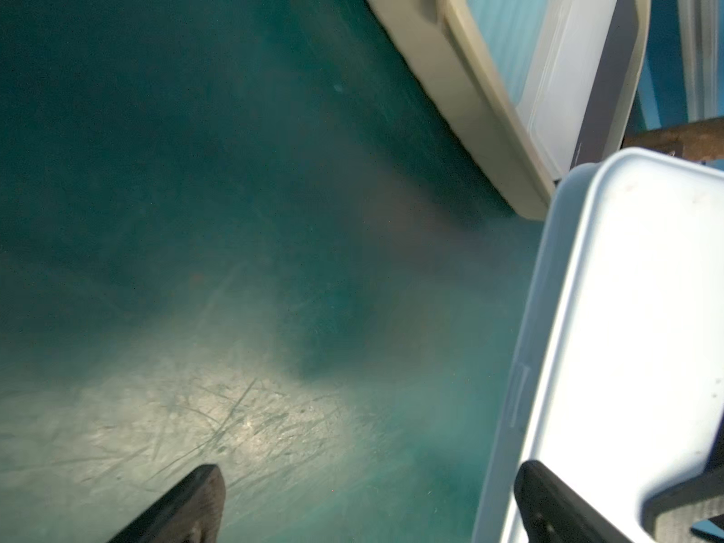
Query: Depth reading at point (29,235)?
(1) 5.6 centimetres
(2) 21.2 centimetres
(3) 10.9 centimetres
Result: (3) 10.9 centimetres
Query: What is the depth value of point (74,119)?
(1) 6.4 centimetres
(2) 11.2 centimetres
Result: (2) 11.2 centimetres
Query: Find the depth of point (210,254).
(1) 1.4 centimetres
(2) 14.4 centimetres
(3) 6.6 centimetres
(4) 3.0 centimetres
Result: (2) 14.4 centimetres
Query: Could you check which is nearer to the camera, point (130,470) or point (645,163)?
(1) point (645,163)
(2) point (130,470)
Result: (1) point (645,163)
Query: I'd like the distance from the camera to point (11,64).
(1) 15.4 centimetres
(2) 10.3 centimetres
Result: (2) 10.3 centimetres
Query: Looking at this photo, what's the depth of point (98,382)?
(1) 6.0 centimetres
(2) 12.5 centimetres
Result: (2) 12.5 centimetres
